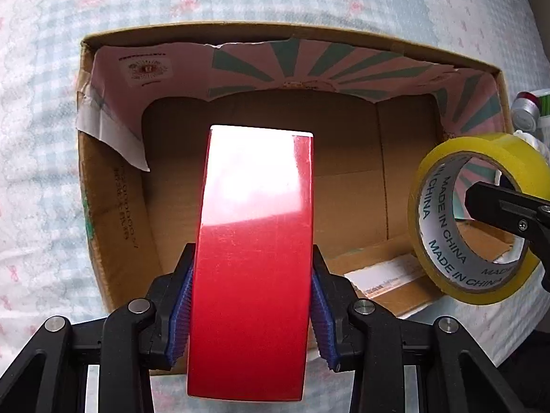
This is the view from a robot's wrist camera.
straight-line distance the yellow tape roll at (466,276) to the cardboard box at (369,148): 14.4 centimeters.
closest to lens, the red block or the yellow tape roll: The red block.
width of the red block: 3.9 centimeters.
the cardboard box at (369,148) camera distance: 25.0 centimeters.
